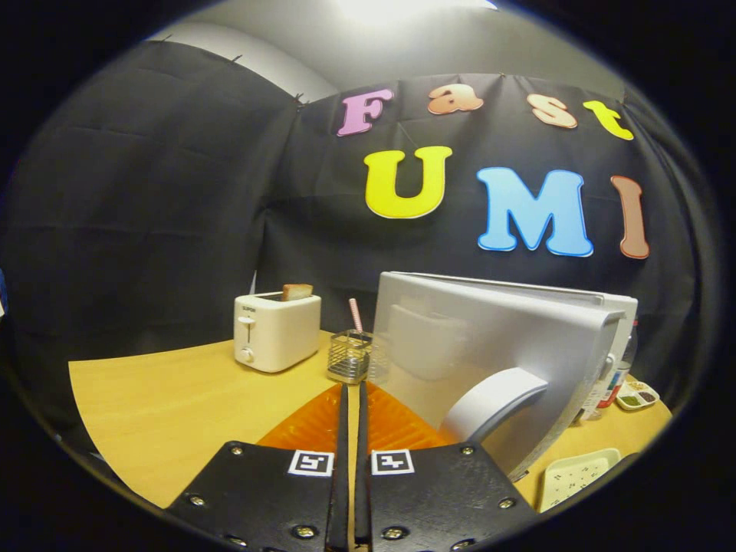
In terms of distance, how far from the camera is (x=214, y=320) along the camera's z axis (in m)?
0.815

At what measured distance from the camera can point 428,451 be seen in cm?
6.3

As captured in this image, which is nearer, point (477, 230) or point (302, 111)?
point (477, 230)

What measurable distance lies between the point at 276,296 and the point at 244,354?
0.169 metres

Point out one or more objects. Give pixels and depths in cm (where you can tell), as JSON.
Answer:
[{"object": "white toaster", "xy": [276, 330], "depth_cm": 46.1}, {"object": "wooden table", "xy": [167, 406], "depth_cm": 25.8}, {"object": "speckled white dish", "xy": [577, 476]}, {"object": "wire holder", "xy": [350, 356]}, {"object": "bottle", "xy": [616, 380]}, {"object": "pale curved handle", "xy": [491, 399]}]

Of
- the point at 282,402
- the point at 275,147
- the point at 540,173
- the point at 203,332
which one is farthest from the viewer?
the point at 275,147

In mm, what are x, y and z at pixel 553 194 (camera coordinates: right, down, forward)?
(530, -272, 535)

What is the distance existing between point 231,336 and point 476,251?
95.3 centimetres

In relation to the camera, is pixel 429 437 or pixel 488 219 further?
pixel 488 219

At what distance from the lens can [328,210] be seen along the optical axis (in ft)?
2.828

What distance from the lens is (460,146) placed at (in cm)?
68.9

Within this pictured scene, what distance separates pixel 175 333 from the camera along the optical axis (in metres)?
0.677

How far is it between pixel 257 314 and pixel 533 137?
0.980 m

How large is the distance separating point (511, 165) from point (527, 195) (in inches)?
4.89

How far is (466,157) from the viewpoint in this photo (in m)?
0.678

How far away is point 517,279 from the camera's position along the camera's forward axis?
59.5 cm

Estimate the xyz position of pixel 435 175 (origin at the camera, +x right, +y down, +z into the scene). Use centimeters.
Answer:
(21.5, -36.5, 72.1)

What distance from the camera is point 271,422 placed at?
29.3cm
